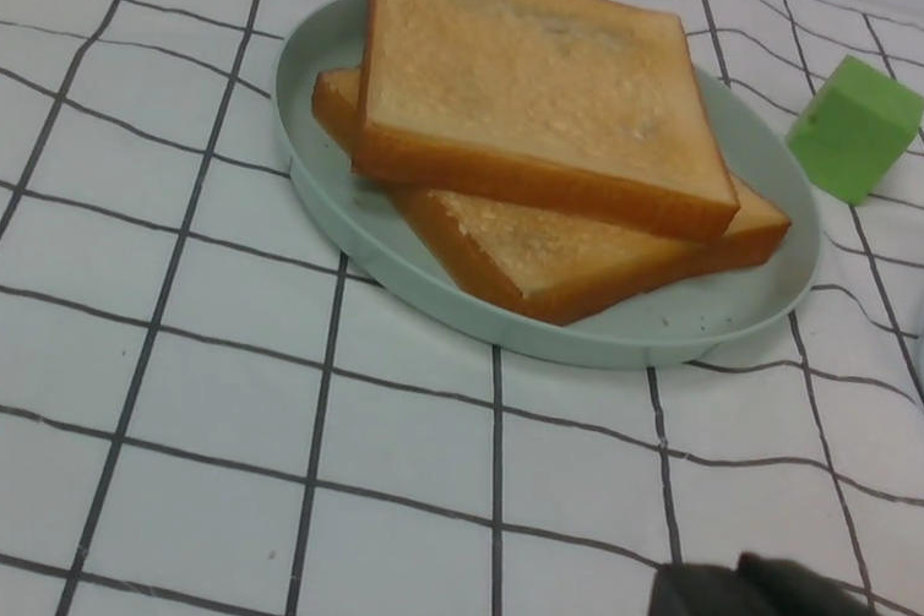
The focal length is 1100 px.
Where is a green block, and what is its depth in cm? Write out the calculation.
Pixel: (857, 125)
Endpoints: (813, 98), (895, 161)
Size in pixels = √((895 - 813)² + (161 - 98)²) = 103 px
Physical size ≈ 3.7 cm
Distance = focal length × physical size / size in pixels = 1100 × 3.7 / 103 = 39.5 cm
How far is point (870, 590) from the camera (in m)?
0.280
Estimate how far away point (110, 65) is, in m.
0.364
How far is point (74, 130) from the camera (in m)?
0.336
